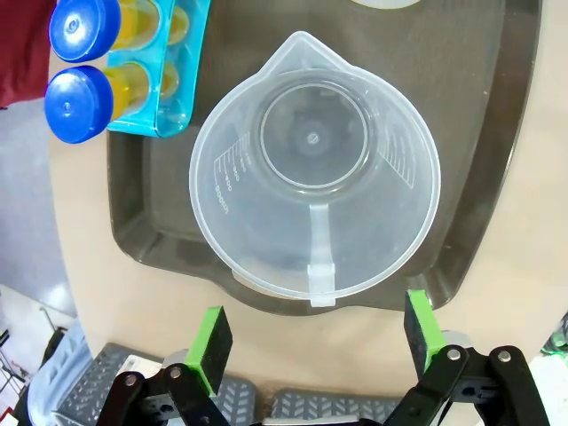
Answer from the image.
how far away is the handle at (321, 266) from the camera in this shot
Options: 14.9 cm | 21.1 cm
14.9 cm
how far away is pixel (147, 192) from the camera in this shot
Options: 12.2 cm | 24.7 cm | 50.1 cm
24.7 cm
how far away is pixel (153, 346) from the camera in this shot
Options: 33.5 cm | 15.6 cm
33.5 cm
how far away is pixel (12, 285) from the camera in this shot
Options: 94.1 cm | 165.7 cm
165.7 cm
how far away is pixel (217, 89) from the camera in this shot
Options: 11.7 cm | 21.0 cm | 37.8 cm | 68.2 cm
21.0 cm
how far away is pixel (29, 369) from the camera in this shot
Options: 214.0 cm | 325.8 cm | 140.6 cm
214.0 cm
